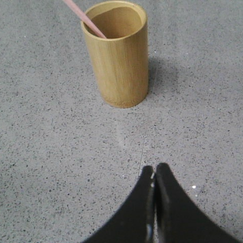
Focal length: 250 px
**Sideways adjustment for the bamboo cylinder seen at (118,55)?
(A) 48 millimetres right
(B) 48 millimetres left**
B

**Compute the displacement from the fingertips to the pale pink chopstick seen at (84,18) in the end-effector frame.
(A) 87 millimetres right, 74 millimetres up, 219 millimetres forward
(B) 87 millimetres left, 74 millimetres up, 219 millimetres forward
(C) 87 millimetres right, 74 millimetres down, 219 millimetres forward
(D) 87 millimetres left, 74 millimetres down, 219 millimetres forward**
B

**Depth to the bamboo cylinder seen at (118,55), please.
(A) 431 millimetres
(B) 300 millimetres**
B

